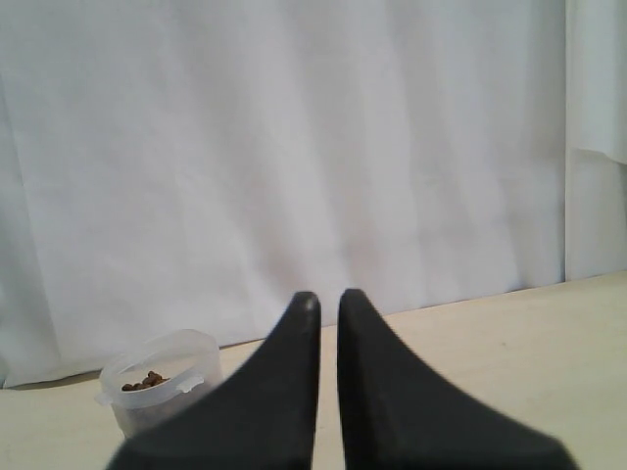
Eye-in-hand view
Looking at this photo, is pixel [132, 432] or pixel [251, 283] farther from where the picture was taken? pixel [251, 283]
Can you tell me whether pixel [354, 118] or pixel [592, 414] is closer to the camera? pixel [592, 414]
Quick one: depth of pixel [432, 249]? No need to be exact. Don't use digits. seventy-four centimetres
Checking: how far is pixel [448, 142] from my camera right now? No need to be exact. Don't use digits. seventy centimetres
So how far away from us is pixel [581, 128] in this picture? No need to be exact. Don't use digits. sixty-nine centimetres
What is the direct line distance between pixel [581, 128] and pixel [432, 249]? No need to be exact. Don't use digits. twenty-seven centimetres
